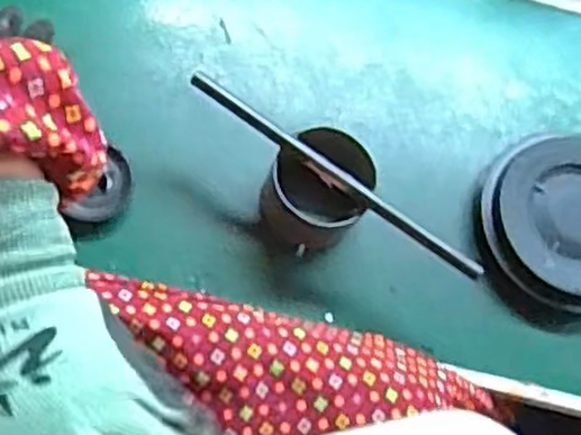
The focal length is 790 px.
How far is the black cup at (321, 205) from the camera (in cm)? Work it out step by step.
Endpoints: (340, 130), (287, 250)
Physical span ≈ 9.6 cm
Apparent span = √((340 - 287)² + (250 - 130)²) = 131 px
Distance from the camera = focal length · physical span / apparent span = 790 · 9.6 / 131 = 57.9 cm
